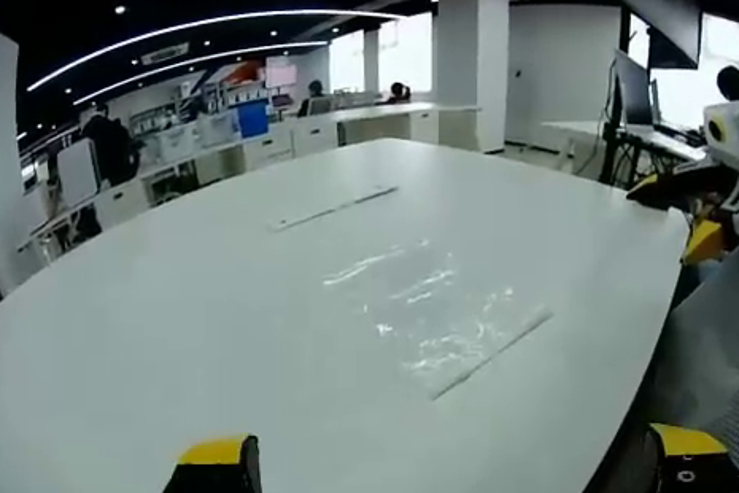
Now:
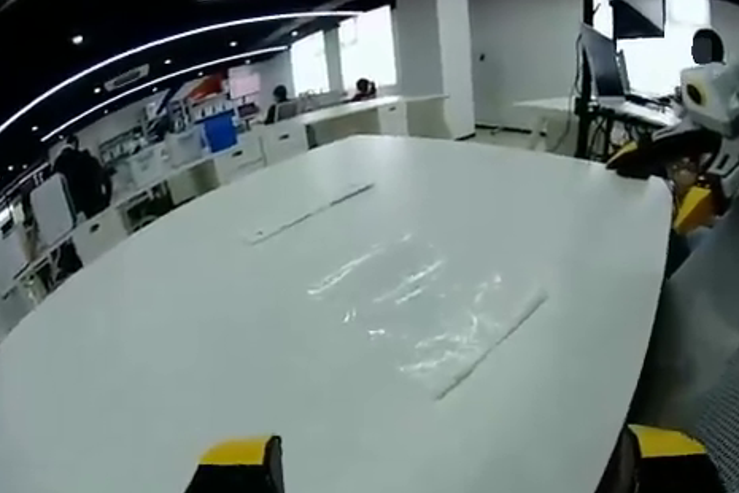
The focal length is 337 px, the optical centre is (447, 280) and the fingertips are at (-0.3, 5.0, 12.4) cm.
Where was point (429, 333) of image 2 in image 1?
[436, 334]
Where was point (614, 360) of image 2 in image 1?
[613, 380]
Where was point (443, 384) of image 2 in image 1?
[442, 384]
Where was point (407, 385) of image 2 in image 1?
[408, 383]
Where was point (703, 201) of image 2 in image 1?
[712, 234]
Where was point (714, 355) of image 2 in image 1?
[712, 393]
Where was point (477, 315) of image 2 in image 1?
[484, 324]
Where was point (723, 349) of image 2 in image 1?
[723, 389]
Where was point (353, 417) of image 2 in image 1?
[352, 408]
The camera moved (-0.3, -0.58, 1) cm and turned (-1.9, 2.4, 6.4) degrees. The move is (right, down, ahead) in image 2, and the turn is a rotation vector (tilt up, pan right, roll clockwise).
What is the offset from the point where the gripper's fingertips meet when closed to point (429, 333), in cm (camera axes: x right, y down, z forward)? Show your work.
In image 1: (436, 334)
Lens distortion: small
Without the rotation = (436, 334) rotated by (1.9, -2.4, -6.4) degrees = (427, 324)
Parallax in y = 324 - 333 = -9 px, too small to triangulate
Depth ≈ 32.4 cm
Right of the camera = (x - centre x) · depth / focal length = (429 - 447) · 32.4 / 337 = -1.7 cm
Down from the camera = (y - centre y) · depth / focal length = (333 - 280) · 32.4 / 337 = 5.1 cm
From the fingertips = (right, down, depth) - fingertips = (-1.7, 5.1, 32.4) - (-0.3, 5.0, 12.4) = (-1.4, 0.1, 20.0) cm
Between the fingers? no
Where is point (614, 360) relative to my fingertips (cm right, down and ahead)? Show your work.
In image 1: (613, 380)
Lens distortion: too large to triangulate
Depth ≈ 27.6 cm
Right of the camera ≈ 15.3 cm
Down from the camera ≈ 7.3 cm
From the fingertips = (right, down, depth) - fingertips = (15.3, 7.3, 27.6) - (-0.3, 5.0, 12.4) = (15.6, 2.3, 15.2) cm
Between the fingers? no
